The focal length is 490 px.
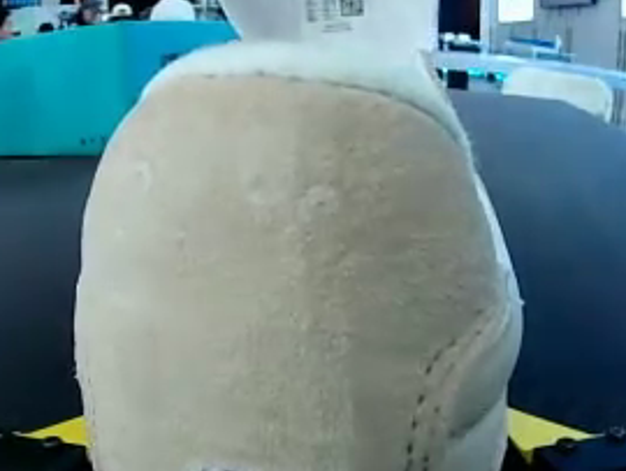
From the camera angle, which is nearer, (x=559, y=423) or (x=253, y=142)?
(x=253, y=142)

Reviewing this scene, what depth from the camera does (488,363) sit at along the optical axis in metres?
0.064

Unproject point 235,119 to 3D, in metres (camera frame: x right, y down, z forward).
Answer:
(-0.010, -0.015, 0.060)

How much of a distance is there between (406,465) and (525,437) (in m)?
0.043

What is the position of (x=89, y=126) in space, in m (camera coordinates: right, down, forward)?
(-0.234, -0.113, 0.466)

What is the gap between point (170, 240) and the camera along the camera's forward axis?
0.062m

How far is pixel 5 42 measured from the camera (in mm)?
438

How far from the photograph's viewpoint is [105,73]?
0.440 metres

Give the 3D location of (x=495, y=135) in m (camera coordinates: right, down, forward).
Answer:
(0.230, -0.125, 0.581)

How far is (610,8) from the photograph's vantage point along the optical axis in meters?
4.142

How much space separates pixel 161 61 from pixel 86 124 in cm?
10.9

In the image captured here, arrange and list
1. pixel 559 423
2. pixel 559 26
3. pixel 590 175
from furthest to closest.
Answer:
pixel 559 26
pixel 590 175
pixel 559 423

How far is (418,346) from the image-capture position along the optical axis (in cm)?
6.0

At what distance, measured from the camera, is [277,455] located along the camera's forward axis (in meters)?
0.058

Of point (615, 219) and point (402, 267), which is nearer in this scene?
point (402, 267)

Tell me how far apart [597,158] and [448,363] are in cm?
54.9

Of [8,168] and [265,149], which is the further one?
[8,168]

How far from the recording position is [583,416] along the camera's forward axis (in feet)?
0.501

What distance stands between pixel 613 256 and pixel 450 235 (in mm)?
272

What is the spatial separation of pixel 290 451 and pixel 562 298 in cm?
21.7

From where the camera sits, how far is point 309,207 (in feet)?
0.194

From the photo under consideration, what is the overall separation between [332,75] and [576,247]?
28.2 centimetres

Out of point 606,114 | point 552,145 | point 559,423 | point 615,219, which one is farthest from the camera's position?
point 606,114
